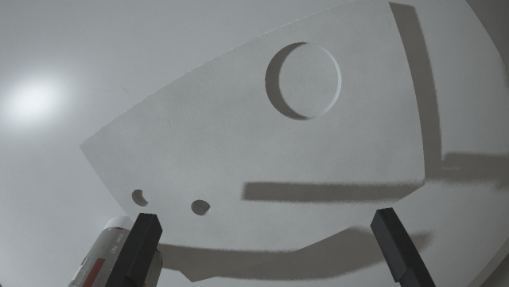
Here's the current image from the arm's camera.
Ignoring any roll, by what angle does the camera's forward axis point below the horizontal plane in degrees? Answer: 69°
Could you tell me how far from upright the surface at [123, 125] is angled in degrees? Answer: 90°
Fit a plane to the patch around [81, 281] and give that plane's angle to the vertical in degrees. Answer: 0°
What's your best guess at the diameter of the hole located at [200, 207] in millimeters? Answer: 13 millimetres
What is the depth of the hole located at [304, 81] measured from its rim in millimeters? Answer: 5 millimetres
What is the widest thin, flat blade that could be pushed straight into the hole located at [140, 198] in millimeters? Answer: 14 millimetres
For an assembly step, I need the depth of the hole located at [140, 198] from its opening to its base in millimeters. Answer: 4 millimetres
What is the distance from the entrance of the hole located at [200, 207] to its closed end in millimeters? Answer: 9 millimetres
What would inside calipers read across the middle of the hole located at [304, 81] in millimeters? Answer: 41 millimetres
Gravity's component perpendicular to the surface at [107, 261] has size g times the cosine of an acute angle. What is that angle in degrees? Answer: 90°
